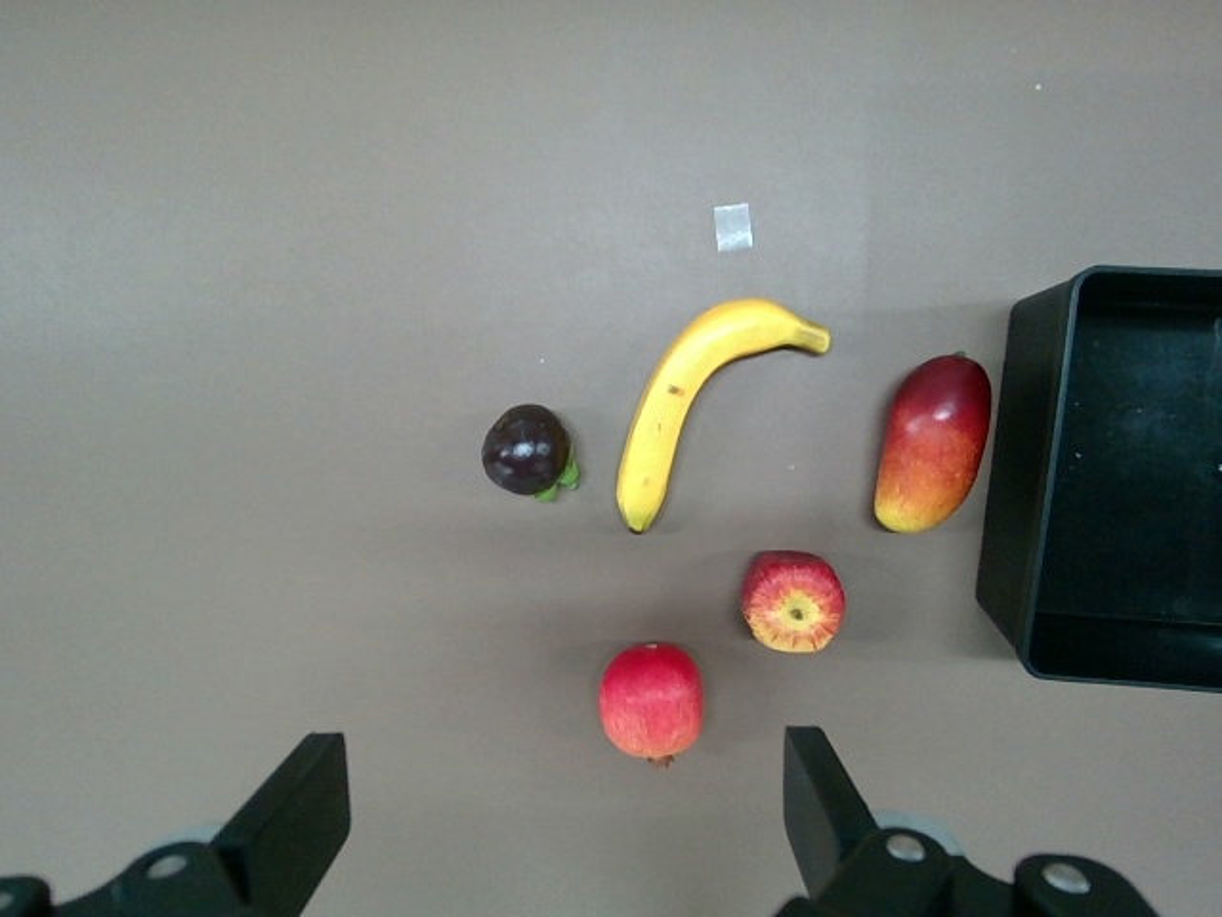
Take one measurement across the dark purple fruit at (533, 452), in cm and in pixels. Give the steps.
Actual size ≈ 6.0 cm
Opposite edges: (489, 478), (567, 433)
Apparent size = sqrt((567 - 489)^2 + (478 - 433)^2) = 90 px
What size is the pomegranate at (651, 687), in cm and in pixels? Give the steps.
Actual size ≈ 7.8 cm
Opposite edges: (651, 644), (651, 761)
Apparent size = 761 - 644 = 117 px
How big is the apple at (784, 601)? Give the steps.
Actual size ≈ 6.6 cm
Opposite edges: (741, 601), (844, 601)
Apparent size = 844 - 741 = 103 px
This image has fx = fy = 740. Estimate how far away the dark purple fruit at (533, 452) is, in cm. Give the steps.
Distance from the camera = focal length * actual size / apparent size = 740 * 6.0 / 90 = 49.3 cm
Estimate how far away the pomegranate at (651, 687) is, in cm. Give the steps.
Distance from the camera = focal length * actual size / apparent size = 740 * 7.8 / 117 = 49.3 cm
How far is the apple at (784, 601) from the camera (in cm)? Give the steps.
Distance from the camera = focal length * actual size / apparent size = 740 * 6.6 / 103 = 47.4 cm
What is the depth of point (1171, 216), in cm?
48.3
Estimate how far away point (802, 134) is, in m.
0.496
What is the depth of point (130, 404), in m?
0.566
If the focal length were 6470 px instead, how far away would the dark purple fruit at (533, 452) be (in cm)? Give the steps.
Distance from the camera = focal length * actual size / apparent size = 6470 * 6.0 / 90 = 431.3 cm
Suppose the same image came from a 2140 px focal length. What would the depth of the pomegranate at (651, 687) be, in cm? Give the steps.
Distance from the camera = focal length * actual size / apparent size = 2140 * 7.8 / 117 = 142.7 cm
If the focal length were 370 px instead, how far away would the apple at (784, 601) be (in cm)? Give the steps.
Distance from the camera = focal length * actual size / apparent size = 370 * 6.6 / 103 = 23.7 cm
